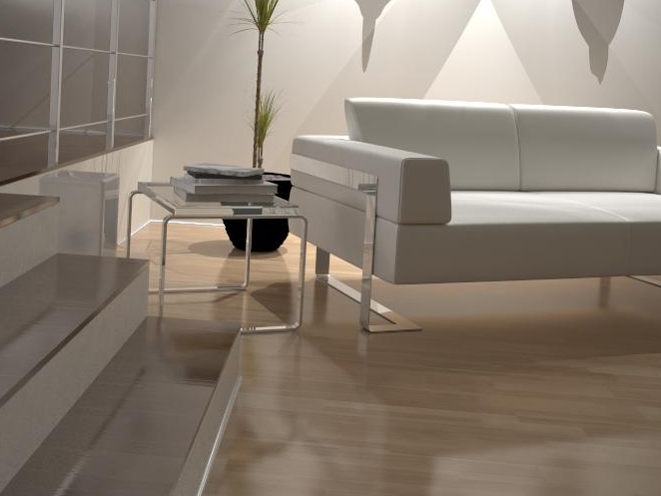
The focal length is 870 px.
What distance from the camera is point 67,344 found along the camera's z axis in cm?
163

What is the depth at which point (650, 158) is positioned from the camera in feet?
12.6

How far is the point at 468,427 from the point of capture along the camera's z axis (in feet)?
7.11

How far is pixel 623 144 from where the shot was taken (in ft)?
12.4

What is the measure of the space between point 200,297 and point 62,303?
1320mm

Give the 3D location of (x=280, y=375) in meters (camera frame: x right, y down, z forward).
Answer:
(-0.14, 0.34, 2.41)

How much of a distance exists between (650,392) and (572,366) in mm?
238

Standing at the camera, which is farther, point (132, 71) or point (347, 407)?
point (132, 71)

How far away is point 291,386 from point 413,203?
697 millimetres

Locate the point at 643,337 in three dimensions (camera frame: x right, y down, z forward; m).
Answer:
(1.03, 0.29, 3.06)

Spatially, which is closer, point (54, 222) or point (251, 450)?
point (251, 450)

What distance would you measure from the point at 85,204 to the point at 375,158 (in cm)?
92

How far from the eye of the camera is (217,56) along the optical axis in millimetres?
4446

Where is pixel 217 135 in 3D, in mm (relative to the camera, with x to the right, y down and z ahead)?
(-593, -588, 4526)

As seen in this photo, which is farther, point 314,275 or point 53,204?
point 314,275

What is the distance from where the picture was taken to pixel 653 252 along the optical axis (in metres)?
3.10

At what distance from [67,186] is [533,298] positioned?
188 cm

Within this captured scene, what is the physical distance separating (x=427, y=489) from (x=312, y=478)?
0.23 m

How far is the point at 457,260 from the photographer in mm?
2781

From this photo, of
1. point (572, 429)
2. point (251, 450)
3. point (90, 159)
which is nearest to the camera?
point (251, 450)

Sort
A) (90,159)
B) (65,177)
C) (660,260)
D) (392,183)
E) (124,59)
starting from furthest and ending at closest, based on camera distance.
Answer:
1. (124,59)
2. (90,159)
3. (660,260)
4. (392,183)
5. (65,177)

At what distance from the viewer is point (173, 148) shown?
4541 mm

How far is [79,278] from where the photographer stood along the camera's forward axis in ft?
6.71
